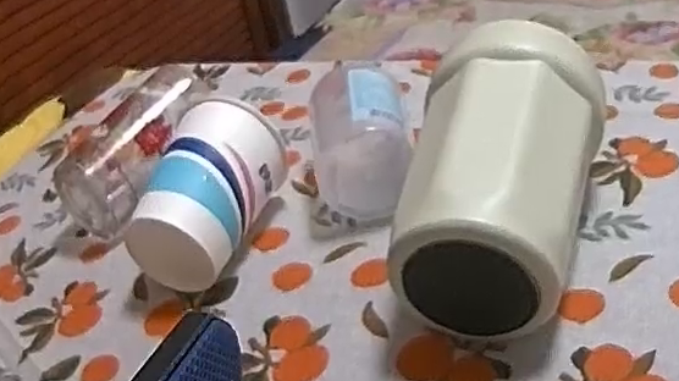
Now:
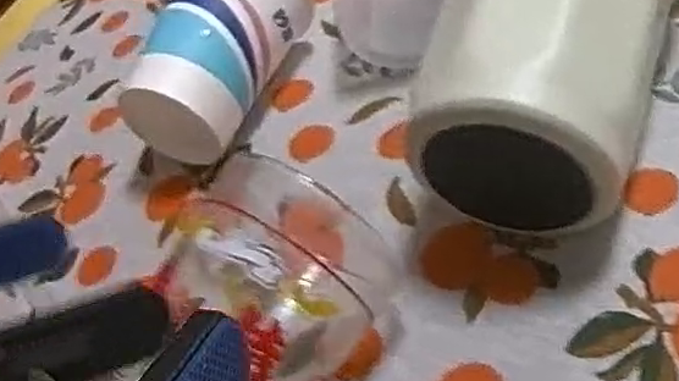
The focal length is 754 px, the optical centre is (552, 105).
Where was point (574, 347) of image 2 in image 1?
out of view
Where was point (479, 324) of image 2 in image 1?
out of view
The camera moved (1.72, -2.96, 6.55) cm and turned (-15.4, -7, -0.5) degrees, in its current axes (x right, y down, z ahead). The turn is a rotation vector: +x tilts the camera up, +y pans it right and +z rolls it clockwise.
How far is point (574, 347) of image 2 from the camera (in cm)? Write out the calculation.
Match in image 1: out of view, so can't triangulate
Depth ≈ 21.8 cm
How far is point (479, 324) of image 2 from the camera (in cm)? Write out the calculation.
Match in image 1: out of view, so can't triangulate
Depth ≈ 22.9 cm
